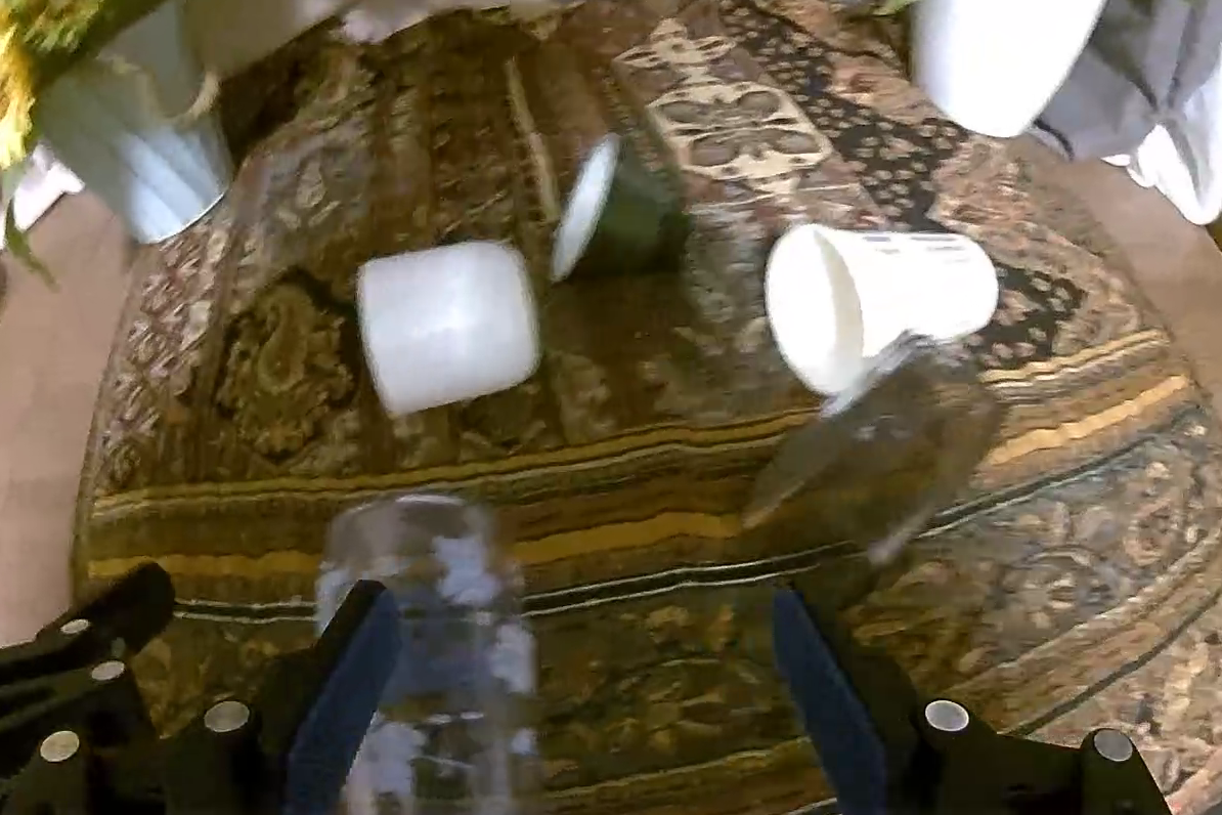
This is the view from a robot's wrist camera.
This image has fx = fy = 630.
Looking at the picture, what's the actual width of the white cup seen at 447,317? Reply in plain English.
A grasp on the white cup seen at 447,317 requires a jaw opening of about 6.8 centimeters.

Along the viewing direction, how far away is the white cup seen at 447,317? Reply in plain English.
Measured from the camera, the white cup seen at 447,317 is 23.5 centimeters away.

